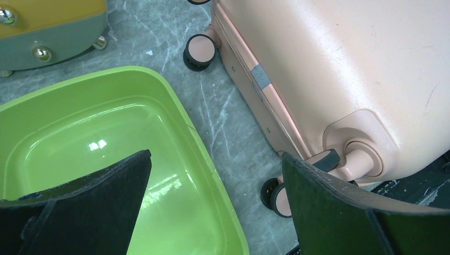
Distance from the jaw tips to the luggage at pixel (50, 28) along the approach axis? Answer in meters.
0.228
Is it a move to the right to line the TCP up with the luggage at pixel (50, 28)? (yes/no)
no
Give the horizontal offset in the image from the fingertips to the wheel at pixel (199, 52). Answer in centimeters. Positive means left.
4.0
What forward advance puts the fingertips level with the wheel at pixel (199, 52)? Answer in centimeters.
27.3
